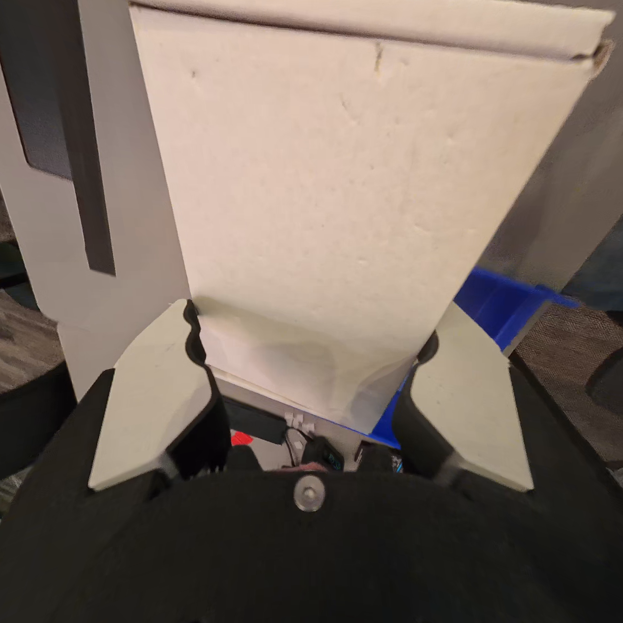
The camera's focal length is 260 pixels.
If you measured from the camera, would the blue bin at (x=499, y=310) or the spot at (x=564, y=323) be closer? The blue bin at (x=499, y=310)
Between the closed white mailer box at (x=303, y=185) and the spot at (x=602, y=393), which is at greater depth? The spot at (x=602, y=393)
How far off is the blue bin at (x=499, y=310) from the spot at (x=49, y=139)? (in cm) 59.0 cm
From where the camera sits, does the spot at (x=162, y=199) lie nearer than the spot at (x=494, y=436)? Return a boolean. False
Camera-to-spot at (x=49, y=139) range? (in cm) 34.0 cm
